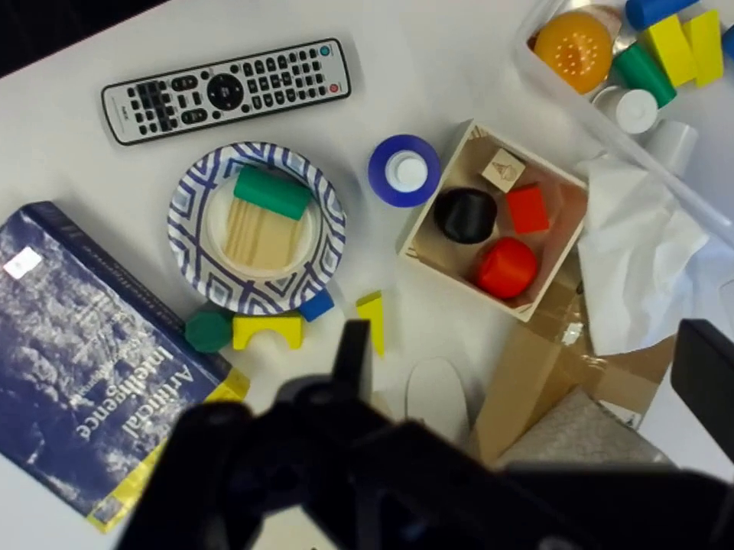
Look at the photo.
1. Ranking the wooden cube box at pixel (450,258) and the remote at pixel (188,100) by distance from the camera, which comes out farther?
the wooden cube box
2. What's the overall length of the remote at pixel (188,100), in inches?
8.2 inches
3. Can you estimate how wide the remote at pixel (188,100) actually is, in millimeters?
50 millimeters
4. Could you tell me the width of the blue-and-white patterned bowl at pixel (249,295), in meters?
0.152 meters
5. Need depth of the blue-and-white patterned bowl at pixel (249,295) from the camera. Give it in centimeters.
51.2 centimeters
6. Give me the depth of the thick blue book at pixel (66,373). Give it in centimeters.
48.3 centimeters
